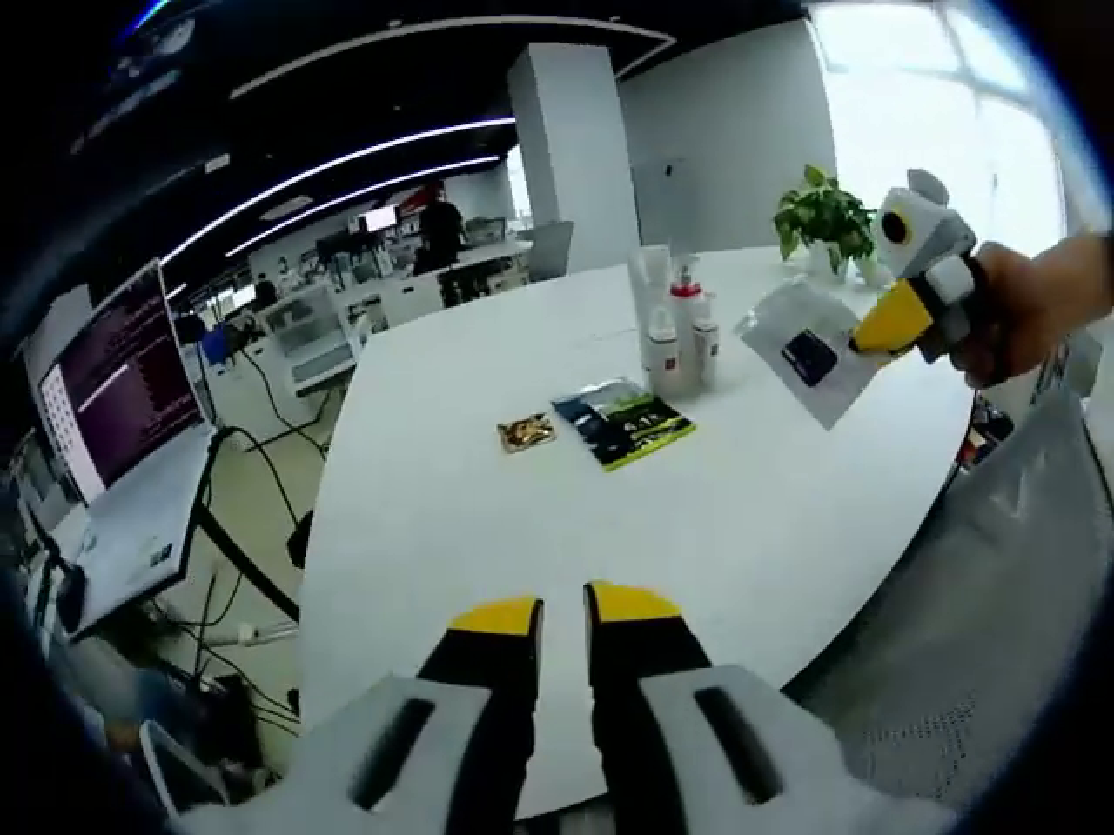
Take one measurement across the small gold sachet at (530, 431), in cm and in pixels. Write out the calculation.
True size ≈ 6.4 cm
Edges: (500, 441), (552, 425)
Size in pixels = √((552 - 500)² + (441 - 425)²) = 54 px
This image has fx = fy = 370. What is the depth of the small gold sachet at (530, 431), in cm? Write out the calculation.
Depth = focal length · true size / size in pixels = 370 · 6.4 / 54 = 43.9 cm
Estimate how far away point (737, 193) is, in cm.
233.1
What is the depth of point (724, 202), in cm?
247.2
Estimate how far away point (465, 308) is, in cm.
102.2
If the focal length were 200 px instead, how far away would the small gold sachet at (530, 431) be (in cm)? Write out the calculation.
Depth = focal length · true size / size in pixels = 200 · 6.4 / 54 = 23.7 cm
